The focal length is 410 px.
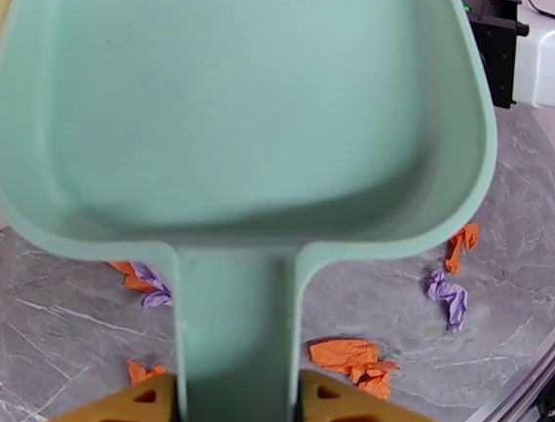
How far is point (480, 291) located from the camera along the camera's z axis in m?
0.433

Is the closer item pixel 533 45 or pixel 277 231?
pixel 277 231

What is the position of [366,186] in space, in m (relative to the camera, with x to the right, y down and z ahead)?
(0.025, -0.007, 0.115)

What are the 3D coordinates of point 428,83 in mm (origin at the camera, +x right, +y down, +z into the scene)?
(47, -38, 115)

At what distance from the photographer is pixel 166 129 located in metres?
0.110

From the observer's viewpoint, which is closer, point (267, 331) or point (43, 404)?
point (267, 331)

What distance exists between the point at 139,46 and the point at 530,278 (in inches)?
21.39

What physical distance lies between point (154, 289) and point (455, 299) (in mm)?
311

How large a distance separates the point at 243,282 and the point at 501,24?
21.3 cm

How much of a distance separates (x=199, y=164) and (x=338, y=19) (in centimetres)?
6.1

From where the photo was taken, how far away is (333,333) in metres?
0.370

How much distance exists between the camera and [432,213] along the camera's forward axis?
3.76 inches

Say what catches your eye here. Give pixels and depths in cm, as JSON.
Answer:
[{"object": "mint dustpan", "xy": [237, 77], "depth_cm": 11.1}]

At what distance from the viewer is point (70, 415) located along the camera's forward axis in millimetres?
66

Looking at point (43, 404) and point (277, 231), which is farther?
point (43, 404)

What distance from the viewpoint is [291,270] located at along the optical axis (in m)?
0.073

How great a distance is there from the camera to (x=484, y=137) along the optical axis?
0.092 metres

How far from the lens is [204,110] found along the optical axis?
0.111 meters
